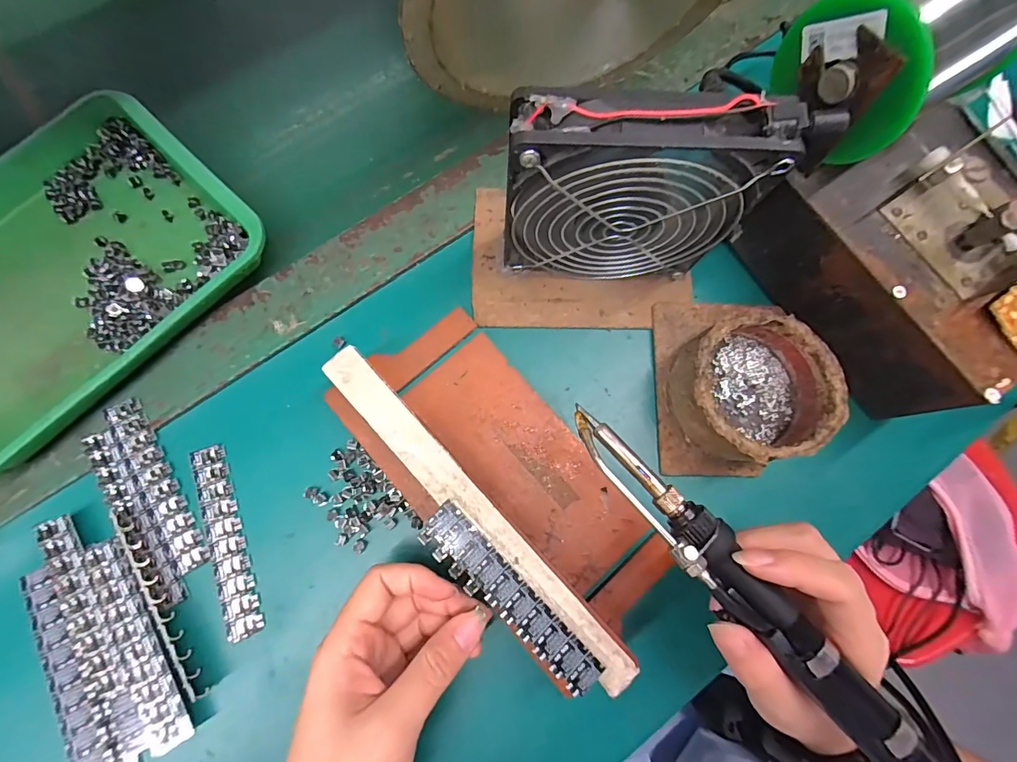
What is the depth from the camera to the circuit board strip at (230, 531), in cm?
25.0
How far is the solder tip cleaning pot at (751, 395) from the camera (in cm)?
25.6
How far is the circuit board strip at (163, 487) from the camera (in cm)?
25.3
